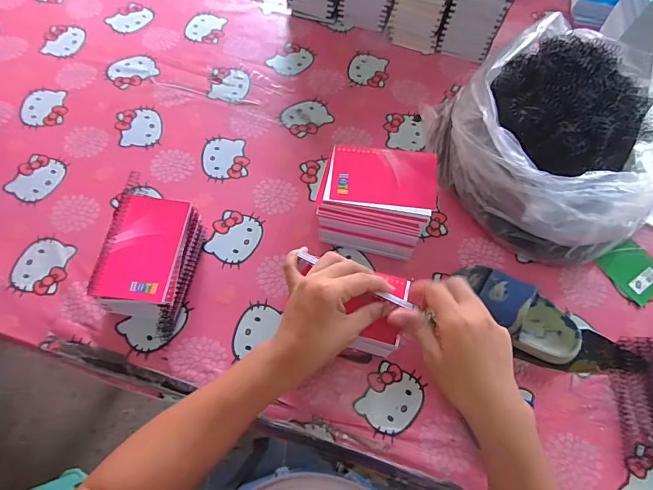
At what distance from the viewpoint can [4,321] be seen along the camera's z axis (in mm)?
533

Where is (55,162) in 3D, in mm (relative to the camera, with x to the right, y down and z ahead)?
(-416, -127, 638)

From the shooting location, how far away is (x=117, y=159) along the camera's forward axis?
643mm

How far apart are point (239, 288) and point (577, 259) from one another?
0.468 m

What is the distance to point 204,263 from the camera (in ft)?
1.875

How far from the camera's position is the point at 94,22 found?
77.8 centimetres

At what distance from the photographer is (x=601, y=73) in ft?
1.772

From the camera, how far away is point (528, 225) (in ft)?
1.689

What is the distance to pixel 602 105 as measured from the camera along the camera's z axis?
1.699ft

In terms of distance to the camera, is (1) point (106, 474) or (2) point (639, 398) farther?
(2) point (639, 398)

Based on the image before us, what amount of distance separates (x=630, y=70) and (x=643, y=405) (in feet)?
1.614

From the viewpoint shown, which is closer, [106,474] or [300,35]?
[106,474]

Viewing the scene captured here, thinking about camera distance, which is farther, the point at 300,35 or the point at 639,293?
the point at 300,35

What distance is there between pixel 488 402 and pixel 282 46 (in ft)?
2.291

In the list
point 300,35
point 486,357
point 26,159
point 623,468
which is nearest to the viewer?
point 486,357

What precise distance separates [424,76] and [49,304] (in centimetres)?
69.1

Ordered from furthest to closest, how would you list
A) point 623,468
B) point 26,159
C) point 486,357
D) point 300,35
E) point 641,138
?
point 300,35 > point 26,159 > point 641,138 > point 623,468 > point 486,357

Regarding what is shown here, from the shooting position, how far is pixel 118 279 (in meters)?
0.467

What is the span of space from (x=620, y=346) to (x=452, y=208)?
288 mm

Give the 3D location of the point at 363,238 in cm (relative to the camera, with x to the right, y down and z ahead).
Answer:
(5.0, -1.0, 55.2)

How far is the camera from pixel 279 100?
70.6 centimetres

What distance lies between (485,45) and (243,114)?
44.8 cm

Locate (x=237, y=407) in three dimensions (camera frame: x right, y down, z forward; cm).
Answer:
(-7.5, 13.6, 34.3)
